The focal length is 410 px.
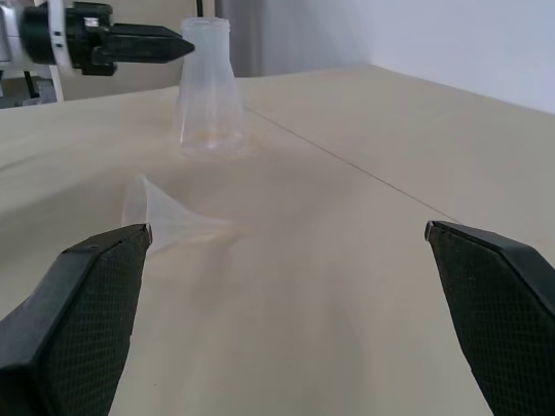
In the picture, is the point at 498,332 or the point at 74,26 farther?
the point at 74,26

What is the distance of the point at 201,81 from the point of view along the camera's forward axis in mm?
397

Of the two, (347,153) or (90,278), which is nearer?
(90,278)

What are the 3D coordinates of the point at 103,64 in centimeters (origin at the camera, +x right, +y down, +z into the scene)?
(-14.6, -12.0, 33.5)

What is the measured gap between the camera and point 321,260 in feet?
0.920

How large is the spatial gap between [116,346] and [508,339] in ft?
0.234

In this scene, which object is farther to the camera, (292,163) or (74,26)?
(292,163)

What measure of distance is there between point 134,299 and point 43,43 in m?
0.324

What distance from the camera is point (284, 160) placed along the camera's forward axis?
44.9 centimetres

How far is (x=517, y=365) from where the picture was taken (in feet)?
0.222

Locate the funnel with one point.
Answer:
[158,210]

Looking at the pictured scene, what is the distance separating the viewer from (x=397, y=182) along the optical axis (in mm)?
399

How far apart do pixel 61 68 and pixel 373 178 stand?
0.300 m

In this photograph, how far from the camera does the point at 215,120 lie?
1.377ft

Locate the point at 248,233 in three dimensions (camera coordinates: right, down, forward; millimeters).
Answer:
(-22, 20, 308)

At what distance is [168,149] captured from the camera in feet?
1.554

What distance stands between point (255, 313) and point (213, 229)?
94 mm

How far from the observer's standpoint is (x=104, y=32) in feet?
1.060
